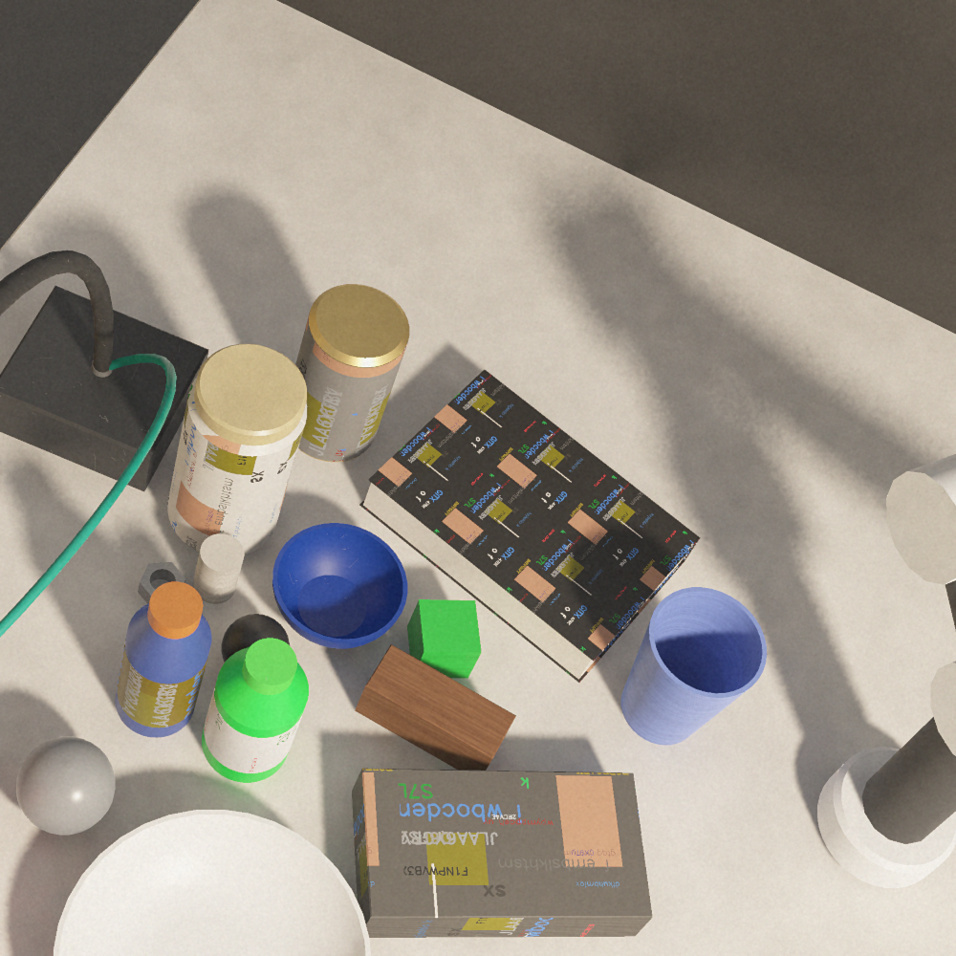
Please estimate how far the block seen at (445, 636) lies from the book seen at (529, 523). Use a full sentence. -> The real-world distance between the block seen at (445, 636) and the book seen at (529, 523) is approximately 11 centimeters.
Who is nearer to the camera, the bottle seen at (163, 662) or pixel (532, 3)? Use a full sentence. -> Between the bottle seen at (163, 662) and pixel (532, 3), the one more in the foreground is the bottle seen at (163, 662).
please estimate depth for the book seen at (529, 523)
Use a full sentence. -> The estimated depth of the book seen at (529, 523) from the camera is 128 centimeters.
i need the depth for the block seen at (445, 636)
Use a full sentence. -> The camera depth at the block seen at (445, 636) is 121 centimeters.
